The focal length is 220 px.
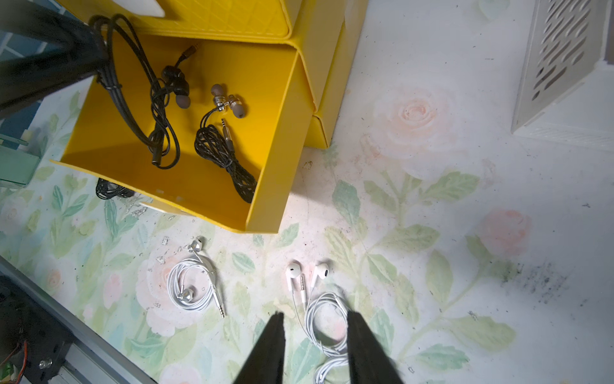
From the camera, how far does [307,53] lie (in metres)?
0.146

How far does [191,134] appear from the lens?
0.737 ft

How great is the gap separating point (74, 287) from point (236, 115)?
365 millimetres

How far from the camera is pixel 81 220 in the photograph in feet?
1.136

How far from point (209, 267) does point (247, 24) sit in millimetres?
251

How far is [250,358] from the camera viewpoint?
0.231 feet

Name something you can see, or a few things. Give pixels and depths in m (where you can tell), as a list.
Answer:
- braided black earphones [226, 156]: 0.196 m
- smooth black earphones [156, 110]
- floral mat [431, 232]: 0.234 m

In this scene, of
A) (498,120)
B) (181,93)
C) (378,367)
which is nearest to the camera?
(378,367)

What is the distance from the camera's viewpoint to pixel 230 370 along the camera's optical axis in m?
0.251

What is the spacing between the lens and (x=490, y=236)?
0.728ft

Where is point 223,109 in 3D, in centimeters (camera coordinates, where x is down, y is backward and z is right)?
(-8.2, -21.3, -8.6)

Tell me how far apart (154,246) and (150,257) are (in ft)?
0.047

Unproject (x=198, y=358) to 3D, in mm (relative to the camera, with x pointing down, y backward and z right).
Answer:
(181, -262, -136)

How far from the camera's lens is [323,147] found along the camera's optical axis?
0.873 ft

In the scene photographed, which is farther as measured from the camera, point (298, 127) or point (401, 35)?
point (401, 35)

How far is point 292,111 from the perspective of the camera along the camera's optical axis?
15.6 cm

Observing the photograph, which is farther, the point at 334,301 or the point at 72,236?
the point at 72,236

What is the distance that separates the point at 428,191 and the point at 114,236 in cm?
44.2
